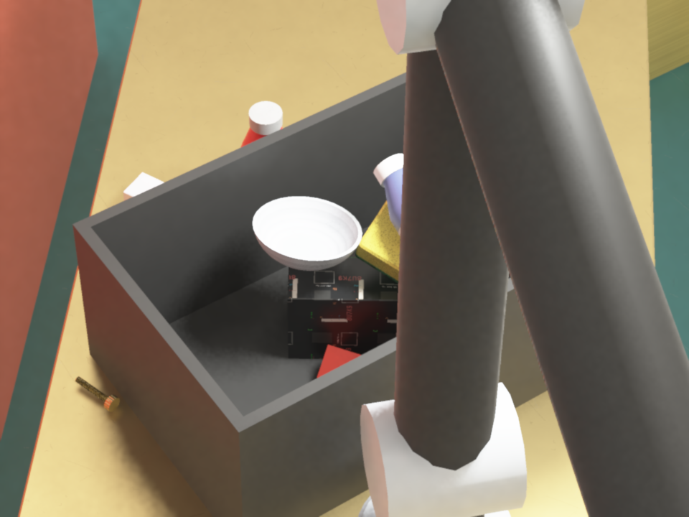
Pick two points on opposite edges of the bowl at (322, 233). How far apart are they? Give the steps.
Physical size ≈ 9.1 cm
Endpoints: (255, 233), (361, 233)
Apparent size = 361 - 255 = 106 px
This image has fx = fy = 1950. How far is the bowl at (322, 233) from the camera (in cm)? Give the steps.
Depth = focal length · physical size / apparent size = 1950 · 9.1 / 106 = 167.4 cm
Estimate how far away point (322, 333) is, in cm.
171.9
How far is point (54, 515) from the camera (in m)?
1.633
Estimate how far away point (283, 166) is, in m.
1.722
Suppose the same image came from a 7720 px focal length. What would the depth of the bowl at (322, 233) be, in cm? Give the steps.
Depth = focal length · physical size / apparent size = 7720 · 9.1 / 106 = 662.8 cm
